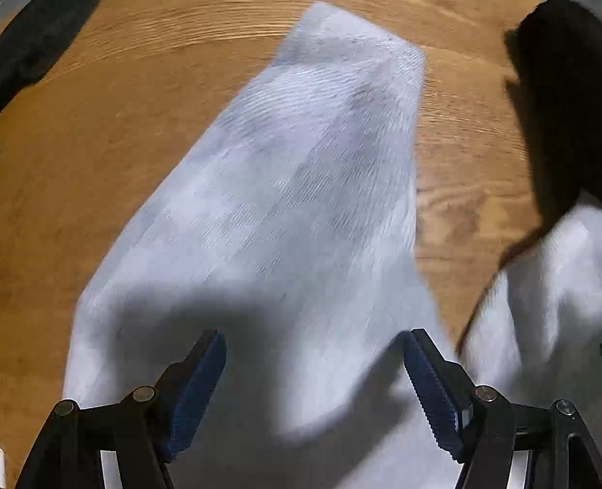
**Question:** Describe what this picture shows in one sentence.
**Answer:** A pale grey cloth lies rumpled on a brown wooden surface, with two dark gripper fingers reaching in from the bottom and dark objects at the upper corners.

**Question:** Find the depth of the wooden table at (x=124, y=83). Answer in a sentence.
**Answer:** Its depth is about 5.2 inches.

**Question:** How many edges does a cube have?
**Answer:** 12 edges

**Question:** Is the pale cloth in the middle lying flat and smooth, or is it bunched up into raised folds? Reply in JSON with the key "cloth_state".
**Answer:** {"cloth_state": "bunched up into raised folds"}

